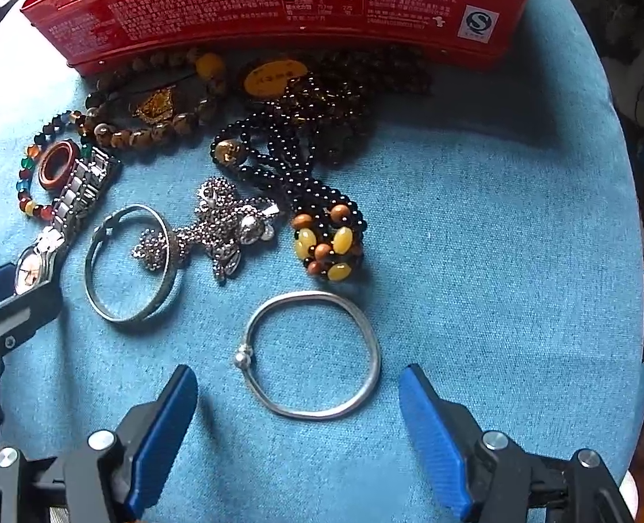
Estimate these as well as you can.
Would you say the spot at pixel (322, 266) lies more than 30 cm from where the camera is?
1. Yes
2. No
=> 2. No
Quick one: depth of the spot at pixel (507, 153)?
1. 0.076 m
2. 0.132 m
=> 2. 0.132 m
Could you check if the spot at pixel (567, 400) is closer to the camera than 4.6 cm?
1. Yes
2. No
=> 2. No
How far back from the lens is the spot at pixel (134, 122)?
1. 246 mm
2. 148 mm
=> 2. 148 mm
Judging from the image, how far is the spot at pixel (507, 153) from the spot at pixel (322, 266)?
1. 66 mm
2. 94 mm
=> 2. 94 mm
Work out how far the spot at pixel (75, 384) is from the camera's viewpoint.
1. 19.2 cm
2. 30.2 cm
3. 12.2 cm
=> 3. 12.2 cm
